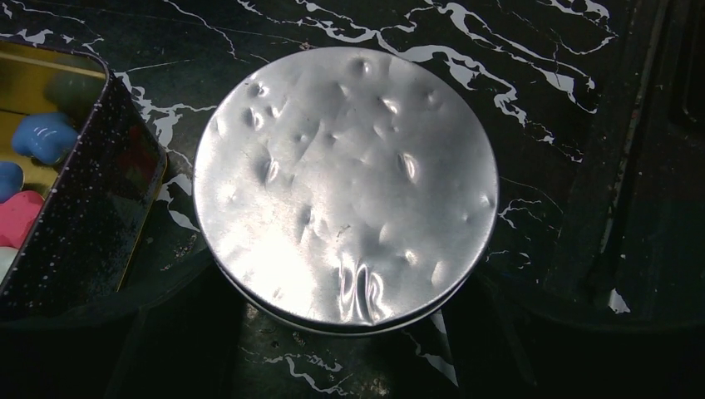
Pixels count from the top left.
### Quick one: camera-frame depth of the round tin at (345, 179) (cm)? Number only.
9.1

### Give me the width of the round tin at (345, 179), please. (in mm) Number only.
76

